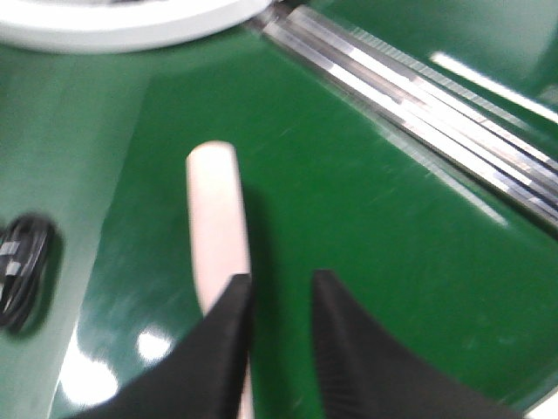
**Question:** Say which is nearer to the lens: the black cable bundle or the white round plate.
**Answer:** The black cable bundle.

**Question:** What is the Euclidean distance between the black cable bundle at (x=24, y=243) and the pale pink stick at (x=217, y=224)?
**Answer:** Approx. 166 mm.

